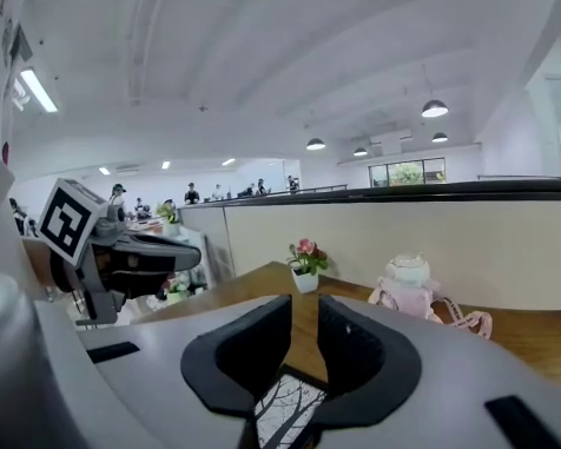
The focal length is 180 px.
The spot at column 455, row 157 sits 3.40 meters from the camera.
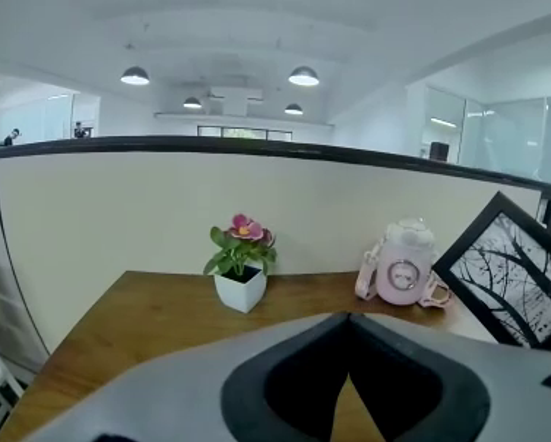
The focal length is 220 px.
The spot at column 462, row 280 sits 0.17 meters from the camera.
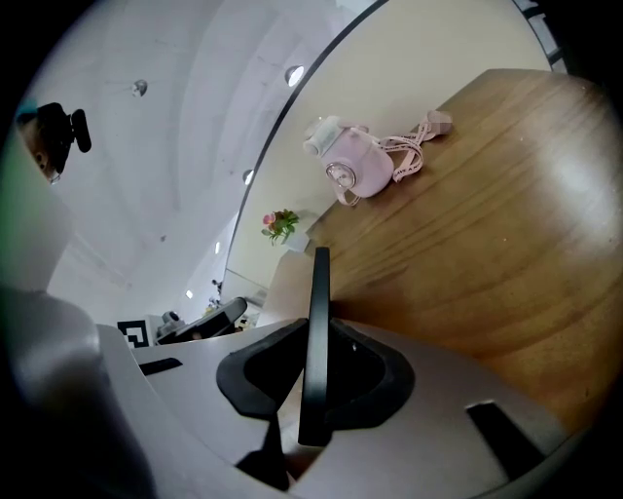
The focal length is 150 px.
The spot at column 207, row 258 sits 3.97 meters from the camera.
